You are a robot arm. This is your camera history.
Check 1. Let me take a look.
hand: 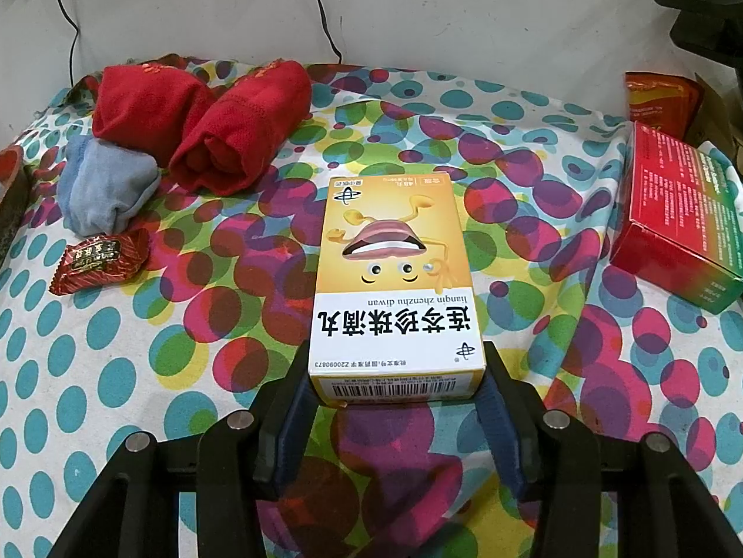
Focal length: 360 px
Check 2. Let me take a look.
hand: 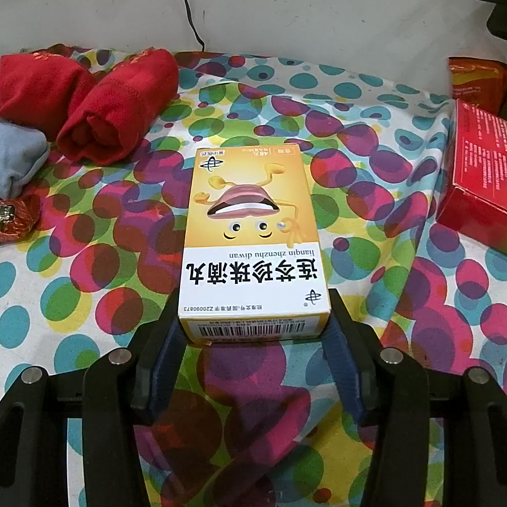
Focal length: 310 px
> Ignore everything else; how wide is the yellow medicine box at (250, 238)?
Best guess: 50 mm.
